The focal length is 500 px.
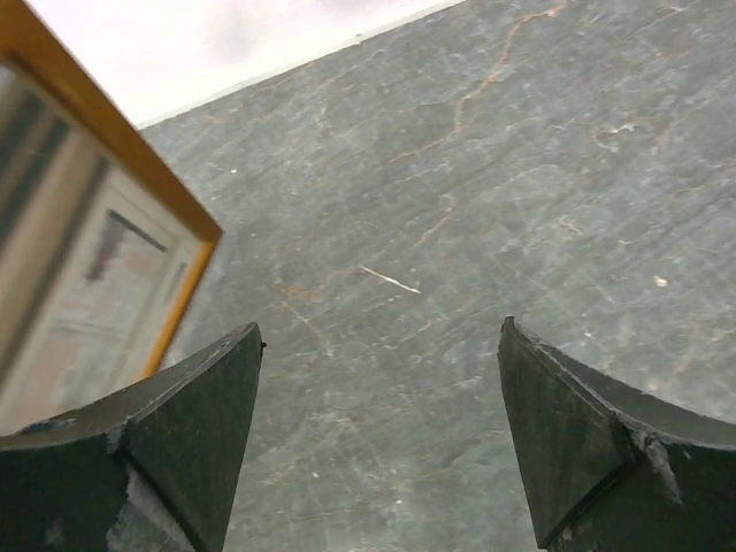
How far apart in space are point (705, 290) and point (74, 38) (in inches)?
27.78

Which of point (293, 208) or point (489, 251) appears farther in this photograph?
point (293, 208)

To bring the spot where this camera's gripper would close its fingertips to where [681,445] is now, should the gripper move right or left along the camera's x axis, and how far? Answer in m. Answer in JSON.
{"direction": "right", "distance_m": 0.034}

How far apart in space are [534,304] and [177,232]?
30.7 cm

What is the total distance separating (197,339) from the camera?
533 millimetres

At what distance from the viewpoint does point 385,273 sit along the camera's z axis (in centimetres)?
48.0

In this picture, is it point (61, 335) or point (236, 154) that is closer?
point (61, 335)

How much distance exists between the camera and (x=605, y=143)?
44.5cm

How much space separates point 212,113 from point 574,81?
43.7cm

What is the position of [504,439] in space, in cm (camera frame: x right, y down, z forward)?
(10.9, 13.1, 39.2)

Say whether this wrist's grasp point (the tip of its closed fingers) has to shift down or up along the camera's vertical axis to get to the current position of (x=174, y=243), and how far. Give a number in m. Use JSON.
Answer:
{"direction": "up", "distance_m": 0.045}

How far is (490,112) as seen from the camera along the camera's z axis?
0.500 metres

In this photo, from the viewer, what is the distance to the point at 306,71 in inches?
24.14

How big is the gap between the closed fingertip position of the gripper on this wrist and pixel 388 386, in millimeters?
304

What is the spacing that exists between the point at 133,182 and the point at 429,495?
324 mm

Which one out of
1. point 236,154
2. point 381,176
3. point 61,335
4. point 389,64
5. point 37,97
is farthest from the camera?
point 236,154

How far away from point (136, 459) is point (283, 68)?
24.73 inches

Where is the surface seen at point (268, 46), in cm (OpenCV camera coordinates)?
(-12.4, -28.7, 62.4)

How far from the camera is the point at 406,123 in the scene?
1.746ft

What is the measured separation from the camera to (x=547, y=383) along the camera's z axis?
103 mm

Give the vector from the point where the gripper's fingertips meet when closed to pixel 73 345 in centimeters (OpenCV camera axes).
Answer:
(-19.5, 2.8, 17.8)

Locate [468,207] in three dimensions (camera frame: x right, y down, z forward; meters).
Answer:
(0.096, -0.065, 0.472)

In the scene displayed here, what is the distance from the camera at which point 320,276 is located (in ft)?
1.659

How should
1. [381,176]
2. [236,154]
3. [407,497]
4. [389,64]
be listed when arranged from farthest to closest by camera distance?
[236,154]
[389,64]
[381,176]
[407,497]

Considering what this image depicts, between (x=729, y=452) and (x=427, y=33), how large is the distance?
595mm

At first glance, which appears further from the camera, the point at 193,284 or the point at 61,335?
the point at 193,284

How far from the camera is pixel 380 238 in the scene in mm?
496
